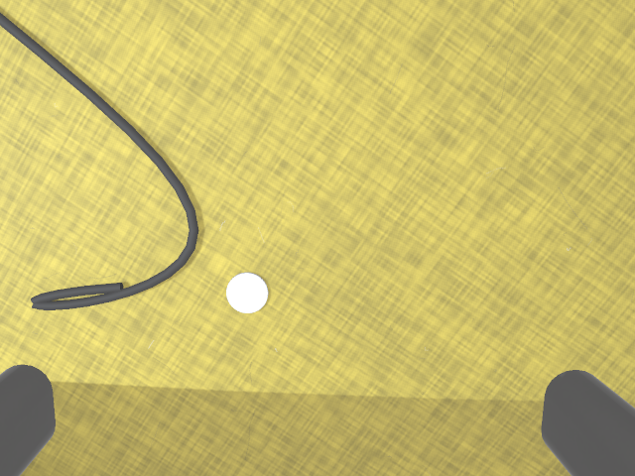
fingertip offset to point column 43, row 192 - 15.0 cm left; 1.9 cm up; 21.2 cm forward
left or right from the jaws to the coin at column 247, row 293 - Left
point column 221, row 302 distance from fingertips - 21.9 cm
